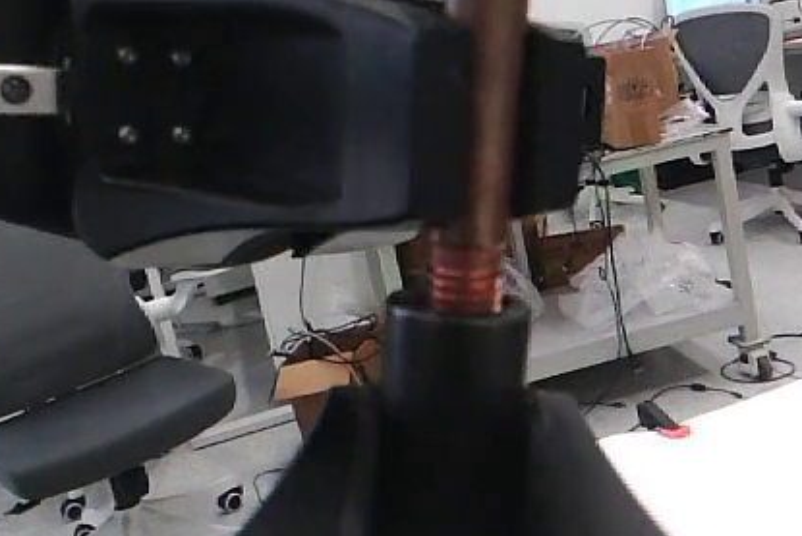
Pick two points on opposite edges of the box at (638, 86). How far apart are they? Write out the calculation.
Physical size ≈ 27.8 cm
Edge pixels: (633, 38), (645, 144)
Size in the image = √((645 − 633)² + (144 − 38)²) = 107 px
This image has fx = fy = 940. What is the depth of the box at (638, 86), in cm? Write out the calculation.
Distance from the camera = focal length × physical size / size in the image = 940 × 27.8 / 107 = 244.2 cm
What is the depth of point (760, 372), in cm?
254.9
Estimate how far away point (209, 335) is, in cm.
372.0
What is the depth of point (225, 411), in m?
2.068
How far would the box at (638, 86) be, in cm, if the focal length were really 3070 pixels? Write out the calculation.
Distance from the camera = focal length × physical size / size in the image = 3070 × 27.8 / 107 = 797.6 cm
